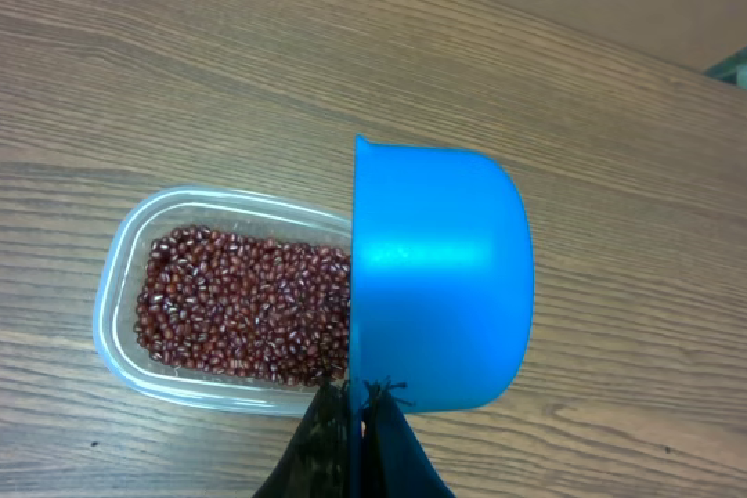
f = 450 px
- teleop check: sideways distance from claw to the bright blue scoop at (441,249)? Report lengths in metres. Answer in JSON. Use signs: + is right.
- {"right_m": 0.018}
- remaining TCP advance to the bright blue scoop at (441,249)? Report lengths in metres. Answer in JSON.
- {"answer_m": 0.025}
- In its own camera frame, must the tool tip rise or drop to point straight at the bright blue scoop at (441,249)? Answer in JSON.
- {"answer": "up"}
